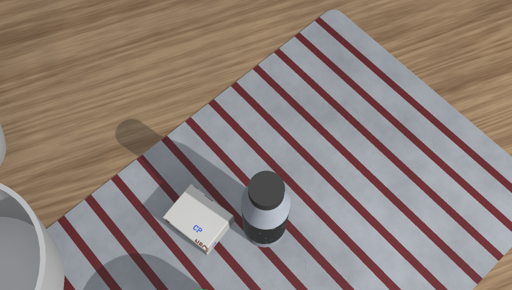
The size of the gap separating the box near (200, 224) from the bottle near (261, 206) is 0.9 centimetres.
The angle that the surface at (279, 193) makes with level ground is 0 deg.
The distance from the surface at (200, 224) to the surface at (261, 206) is 11.3 centimetres.
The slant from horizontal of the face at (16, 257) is 0 deg.
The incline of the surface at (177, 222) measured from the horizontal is 0 deg.
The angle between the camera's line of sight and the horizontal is 67 deg.
